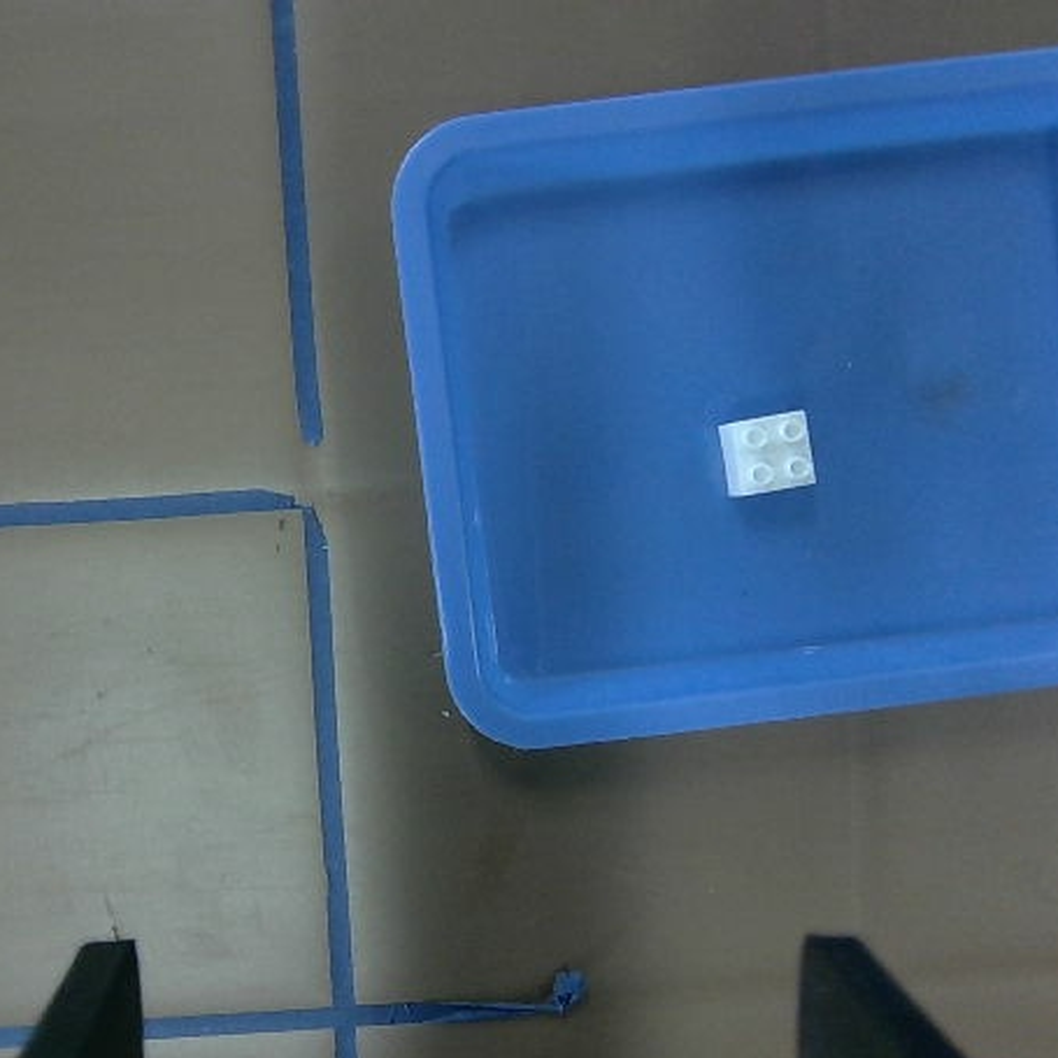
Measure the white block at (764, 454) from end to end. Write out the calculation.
Physical size ~ 3.8 cm
Edge pixels: (723, 461), (810, 447)
Size in the image = sqrt((810 - 723)**2 + (461 - 447)**2) = 88 px
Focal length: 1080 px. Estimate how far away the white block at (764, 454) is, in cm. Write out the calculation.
Distance = focal length * physical size / size in the image = 1080 * 3.8 / 88 = 46.6 cm
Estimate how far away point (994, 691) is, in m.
0.461
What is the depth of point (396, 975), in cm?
49.8
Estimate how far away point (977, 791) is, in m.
0.493
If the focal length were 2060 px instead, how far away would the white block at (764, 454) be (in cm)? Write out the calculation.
Distance = focal length * physical size / size in the image = 2060 * 3.8 / 88 = 89.0 cm
